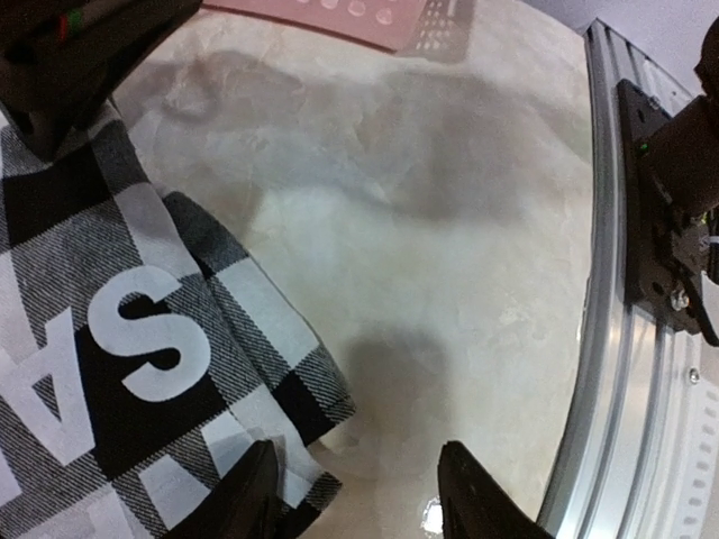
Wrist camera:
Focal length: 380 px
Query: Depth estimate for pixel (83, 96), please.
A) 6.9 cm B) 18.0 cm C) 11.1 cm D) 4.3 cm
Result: A)
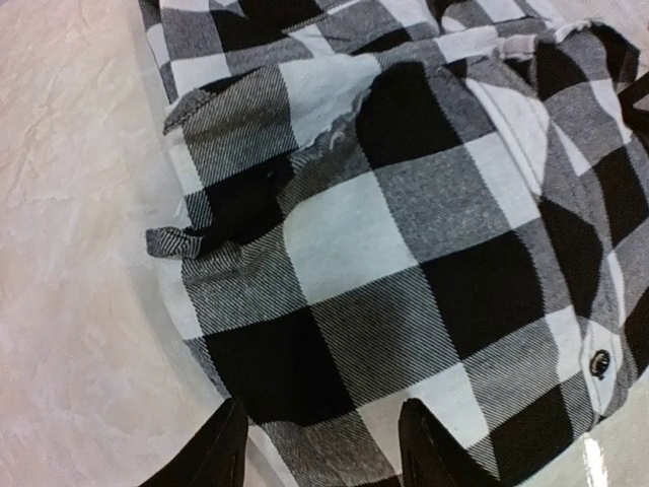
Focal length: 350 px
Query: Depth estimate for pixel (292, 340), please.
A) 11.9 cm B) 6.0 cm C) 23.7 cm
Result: A)
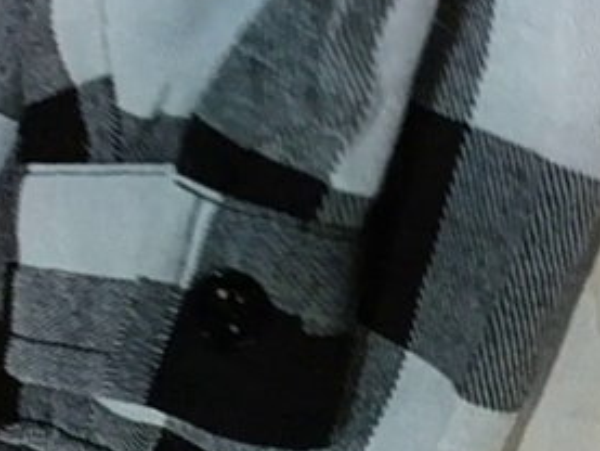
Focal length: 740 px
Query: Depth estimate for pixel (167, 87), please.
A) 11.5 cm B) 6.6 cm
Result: A)
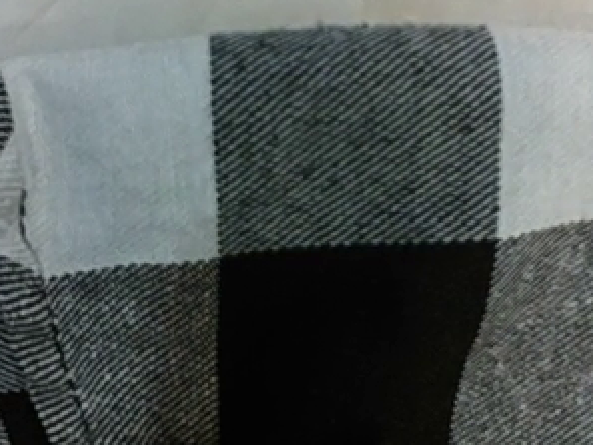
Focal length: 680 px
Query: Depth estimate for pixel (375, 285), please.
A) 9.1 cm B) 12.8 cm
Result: A)
